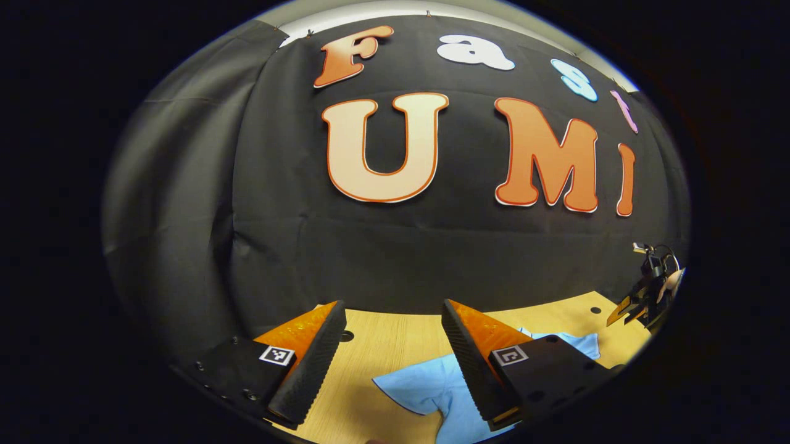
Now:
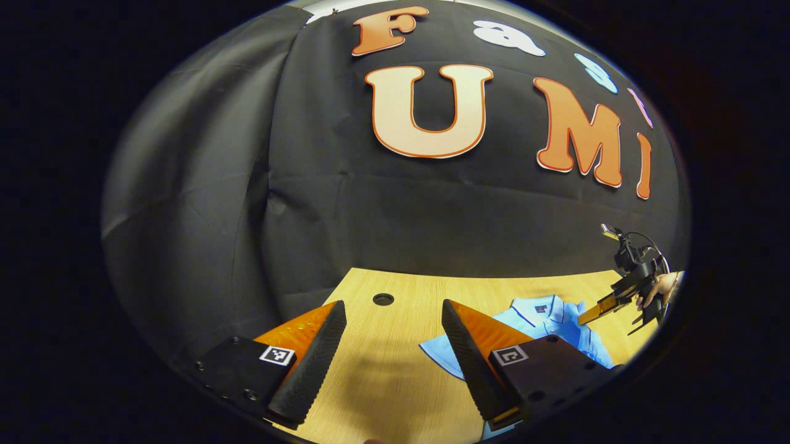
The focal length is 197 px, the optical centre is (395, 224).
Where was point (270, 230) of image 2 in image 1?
[237, 270]
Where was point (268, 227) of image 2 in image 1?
[235, 267]
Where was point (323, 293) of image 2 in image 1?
hidden
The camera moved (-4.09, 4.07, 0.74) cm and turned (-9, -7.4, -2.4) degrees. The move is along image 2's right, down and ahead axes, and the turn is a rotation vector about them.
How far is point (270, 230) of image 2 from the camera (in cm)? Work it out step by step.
Same point in image 1: (237, 270)
Lens distortion: too large to triangulate
Depth by eye ≈ 48.1 cm
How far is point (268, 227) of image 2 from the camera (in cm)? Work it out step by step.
Same point in image 1: (235, 267)
Lens distortion: too large to triangulate
Depth by eye ≈ 47.4 cm
